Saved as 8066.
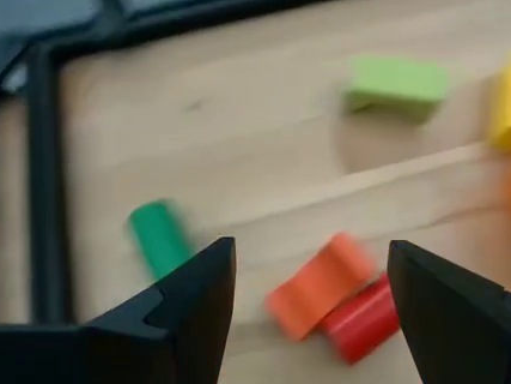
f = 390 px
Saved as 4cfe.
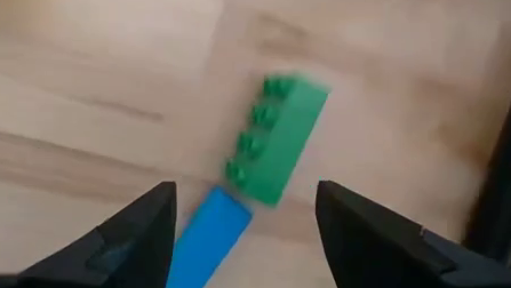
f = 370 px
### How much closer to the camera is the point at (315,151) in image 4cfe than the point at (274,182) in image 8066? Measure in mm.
46 mm.

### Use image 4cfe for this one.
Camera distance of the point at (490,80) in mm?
250 mm.

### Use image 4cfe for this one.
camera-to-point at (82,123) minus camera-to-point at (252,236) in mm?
-42 mm.

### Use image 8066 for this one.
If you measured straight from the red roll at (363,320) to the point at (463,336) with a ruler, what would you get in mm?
157 mm.

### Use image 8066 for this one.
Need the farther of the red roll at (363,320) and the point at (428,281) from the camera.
The red roll at (363,320).

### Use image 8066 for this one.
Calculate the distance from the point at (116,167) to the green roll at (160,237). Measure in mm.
78 mm.

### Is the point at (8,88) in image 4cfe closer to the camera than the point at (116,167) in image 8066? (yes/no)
Yes.

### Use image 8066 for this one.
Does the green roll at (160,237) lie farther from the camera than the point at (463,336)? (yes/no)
Yes.

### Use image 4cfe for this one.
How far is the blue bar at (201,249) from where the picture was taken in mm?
206 mm.

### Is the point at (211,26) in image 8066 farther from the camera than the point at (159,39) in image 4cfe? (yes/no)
Yes.

